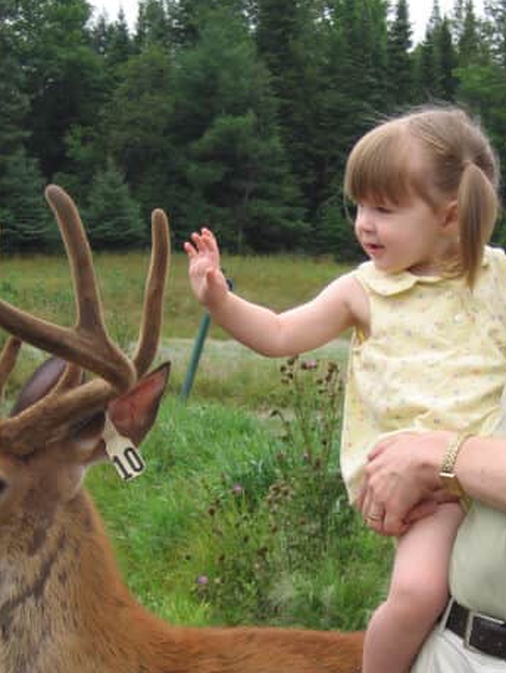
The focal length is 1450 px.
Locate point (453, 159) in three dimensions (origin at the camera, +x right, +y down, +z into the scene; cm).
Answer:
(42, -37, 308)

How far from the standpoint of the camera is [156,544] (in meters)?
7.76

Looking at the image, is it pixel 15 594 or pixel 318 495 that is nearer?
pixel 15 594

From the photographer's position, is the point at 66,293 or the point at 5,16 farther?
the point at 5,16

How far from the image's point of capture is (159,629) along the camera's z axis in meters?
3.41

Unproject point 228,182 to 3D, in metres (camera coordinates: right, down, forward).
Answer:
(-1.03, -6.57, 62.87)

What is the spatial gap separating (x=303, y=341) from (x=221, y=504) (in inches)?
174

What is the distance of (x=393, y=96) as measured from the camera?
66449 millimetres

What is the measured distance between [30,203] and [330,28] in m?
29.2

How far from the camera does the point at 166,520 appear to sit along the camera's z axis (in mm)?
8010

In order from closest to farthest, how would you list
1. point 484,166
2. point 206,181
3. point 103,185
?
point 484,166 < point 103,185 < point 206,181

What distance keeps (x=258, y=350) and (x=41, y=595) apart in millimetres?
751

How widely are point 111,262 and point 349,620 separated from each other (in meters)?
35.8

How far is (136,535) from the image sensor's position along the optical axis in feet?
25.9

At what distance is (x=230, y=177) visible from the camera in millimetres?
62881

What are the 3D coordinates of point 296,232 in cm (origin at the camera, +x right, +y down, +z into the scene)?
(181, -429, 6075)

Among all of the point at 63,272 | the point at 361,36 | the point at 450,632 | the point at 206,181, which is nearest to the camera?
the point at 450,632

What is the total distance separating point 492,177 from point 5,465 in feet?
4.27

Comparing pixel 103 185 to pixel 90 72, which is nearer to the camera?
pixel 103 185

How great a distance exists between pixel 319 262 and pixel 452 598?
156ft

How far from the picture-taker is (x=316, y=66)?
228ft

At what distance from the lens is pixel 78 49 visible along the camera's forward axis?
239 feet

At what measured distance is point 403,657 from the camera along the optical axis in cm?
264
